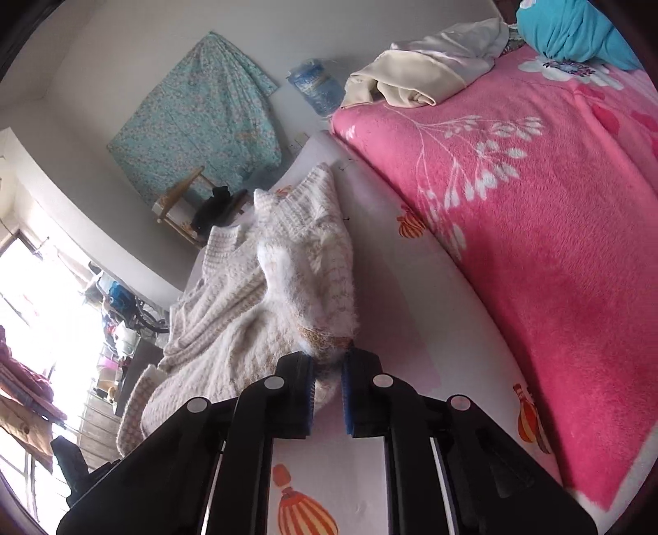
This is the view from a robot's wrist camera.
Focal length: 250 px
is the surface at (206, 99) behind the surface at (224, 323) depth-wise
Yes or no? Yes
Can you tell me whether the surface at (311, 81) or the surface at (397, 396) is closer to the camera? The surface at (397, 396)
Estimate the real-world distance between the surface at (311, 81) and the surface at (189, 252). 145.7cm
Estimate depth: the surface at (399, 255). 19.7cm
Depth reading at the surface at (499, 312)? 12.8cm
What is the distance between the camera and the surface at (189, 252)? 173.1cm
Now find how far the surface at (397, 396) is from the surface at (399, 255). 14.1cm
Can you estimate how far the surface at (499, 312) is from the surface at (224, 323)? 30.0cm
